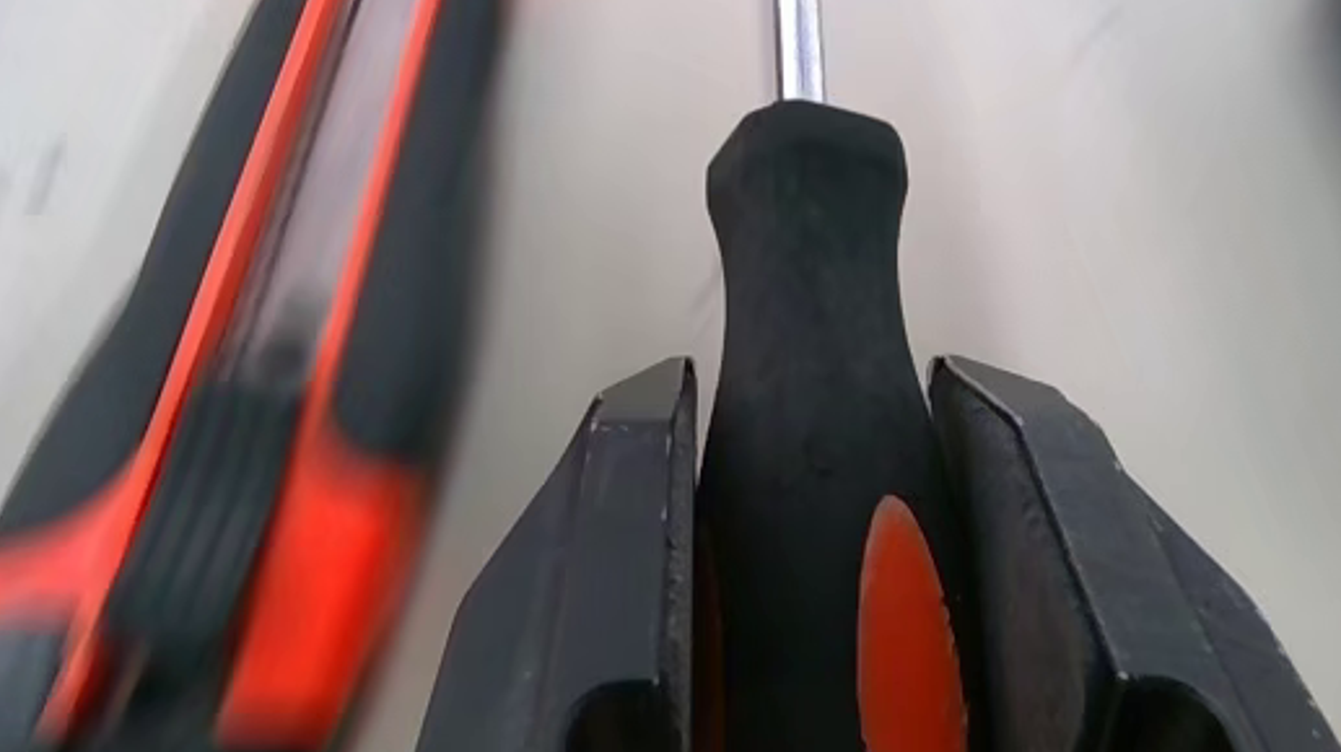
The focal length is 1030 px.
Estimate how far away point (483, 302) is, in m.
0.124
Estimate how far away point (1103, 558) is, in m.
0.065
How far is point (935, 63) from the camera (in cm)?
14.8
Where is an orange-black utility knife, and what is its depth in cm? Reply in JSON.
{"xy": [169, 618], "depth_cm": 9.0}
